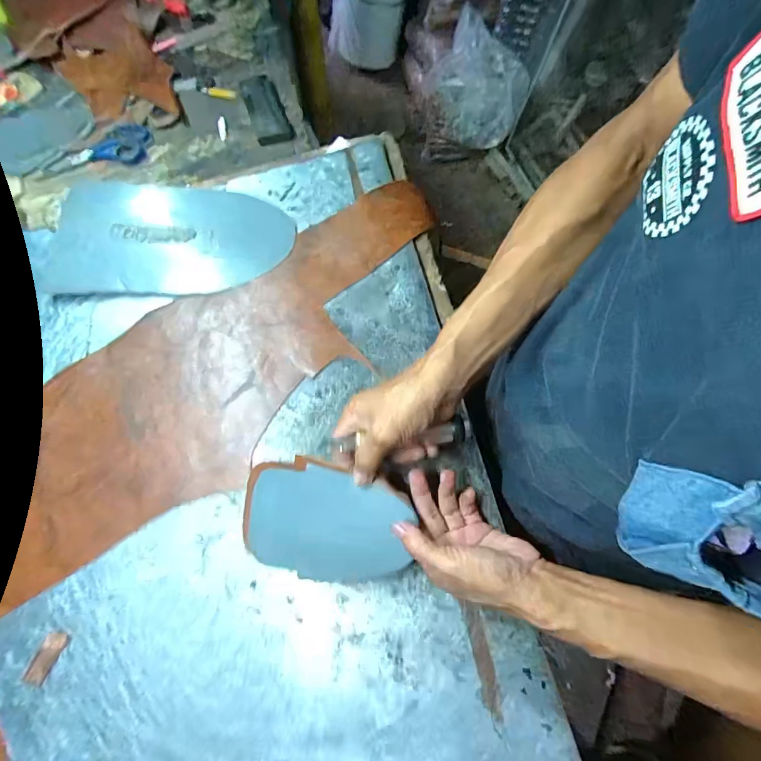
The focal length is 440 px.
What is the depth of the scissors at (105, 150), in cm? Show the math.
Opposite edges: (44, 167), (147, 156)
Actual span parallel to the image plane ≈ 15.9 cm
Apparent span = √((147 - 44)² + (167 - 156)²) = 104 px
Depth = focal length × actual span / apparent span = 440 × 15.9 / 104 = 67.3 cm
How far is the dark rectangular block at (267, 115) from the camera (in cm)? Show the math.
Opposite edges: (250, 77), (279, 143)
Actual span parallel to the image plane ≈ 11.0 cm
Apparent span = √((279 - 250)² + (143 - 77)²) = 72 px
Depth = focal length × actual span / apparent span = 440 × 11.0 / 72 = 67.2 cm
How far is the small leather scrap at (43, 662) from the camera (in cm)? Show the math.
Opposite edges: (62, 632), (28, 685)
Actual span parallel to the image plane ≈ 5.9 cm
Apparent span = √((62 - 28)² + (685 - 632)²) = 63 px
Depth = focal length × actual span / apparent span = 440 × 5.9 / 63 = 41.2 cm
